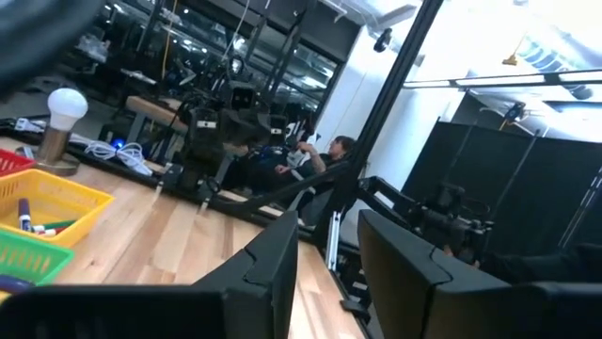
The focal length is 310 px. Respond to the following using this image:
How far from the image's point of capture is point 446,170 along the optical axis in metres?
2.722

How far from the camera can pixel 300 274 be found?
0.619 m

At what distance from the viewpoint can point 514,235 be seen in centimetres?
200.1

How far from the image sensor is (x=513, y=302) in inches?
1.55

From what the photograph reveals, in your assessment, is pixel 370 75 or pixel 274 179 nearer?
pixel 274 179

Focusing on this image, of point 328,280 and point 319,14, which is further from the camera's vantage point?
point 319,14

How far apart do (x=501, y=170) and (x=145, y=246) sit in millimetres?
2456

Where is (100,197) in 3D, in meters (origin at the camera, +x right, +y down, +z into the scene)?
(-0.296, 0.036, 0.440)

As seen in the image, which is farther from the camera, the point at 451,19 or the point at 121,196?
the point at 451,19

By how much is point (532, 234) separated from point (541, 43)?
71.71 inches

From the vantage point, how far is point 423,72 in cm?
377.1

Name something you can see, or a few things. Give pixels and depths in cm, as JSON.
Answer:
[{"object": "yellow tray", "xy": [66, 200], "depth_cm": 43.3}]

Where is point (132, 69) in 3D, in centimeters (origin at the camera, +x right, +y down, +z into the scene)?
(-214.8, -129.6, 380.1)

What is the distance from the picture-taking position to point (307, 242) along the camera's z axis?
0.810 m

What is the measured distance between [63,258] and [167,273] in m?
0.155

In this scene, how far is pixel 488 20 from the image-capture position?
9.242 feet

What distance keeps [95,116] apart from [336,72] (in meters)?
3.057

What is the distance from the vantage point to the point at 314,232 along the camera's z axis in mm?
822
